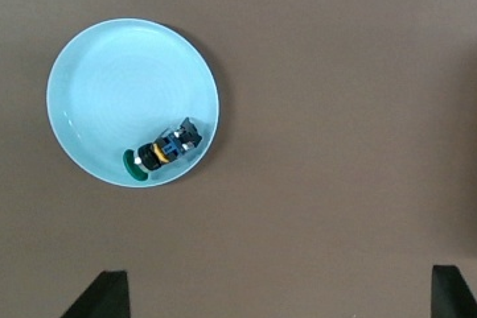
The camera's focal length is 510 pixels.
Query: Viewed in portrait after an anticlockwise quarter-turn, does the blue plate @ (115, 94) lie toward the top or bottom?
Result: bottom
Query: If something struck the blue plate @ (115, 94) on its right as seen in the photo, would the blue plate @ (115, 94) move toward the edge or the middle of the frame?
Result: the edge
